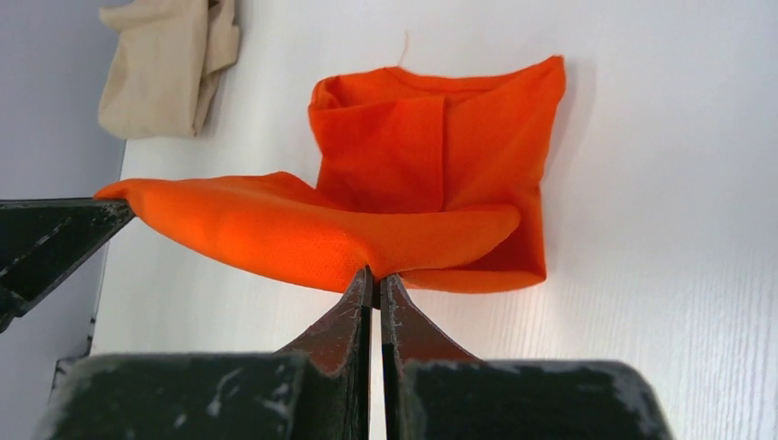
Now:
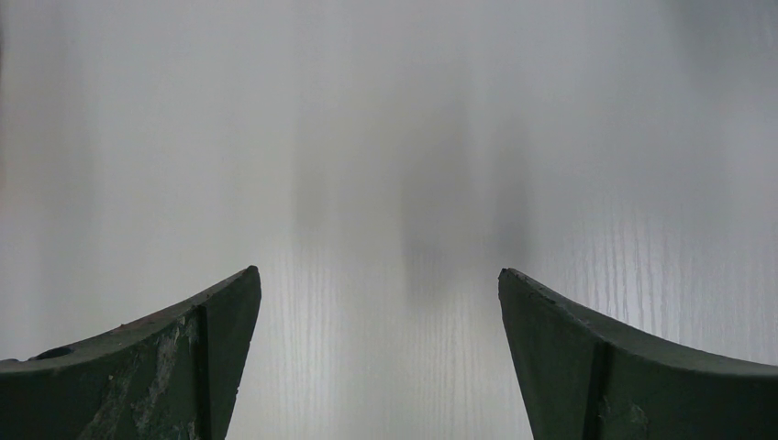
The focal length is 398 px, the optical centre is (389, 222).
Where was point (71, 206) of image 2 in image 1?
[283, 163]
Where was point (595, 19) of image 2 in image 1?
out of view
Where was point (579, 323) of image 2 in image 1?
on the gripper
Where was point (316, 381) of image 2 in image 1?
[488, 335]
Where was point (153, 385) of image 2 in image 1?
on the gripper
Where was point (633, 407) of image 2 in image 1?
on the gripper
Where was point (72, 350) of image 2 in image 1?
on the gripper
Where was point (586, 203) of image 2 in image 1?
out of view
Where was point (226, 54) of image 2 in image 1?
[439, 48]
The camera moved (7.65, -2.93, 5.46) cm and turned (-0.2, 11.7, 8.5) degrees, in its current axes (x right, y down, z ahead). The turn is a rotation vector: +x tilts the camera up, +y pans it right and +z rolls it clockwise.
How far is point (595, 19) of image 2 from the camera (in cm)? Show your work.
Same point in image 1: out of view, so can't triangulate
Depth ≈ 22.8 cm
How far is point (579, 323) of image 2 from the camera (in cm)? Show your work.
Same point in image 1: it moves with the camera, so can't triangulate
Depth ≈ 9.3 cm
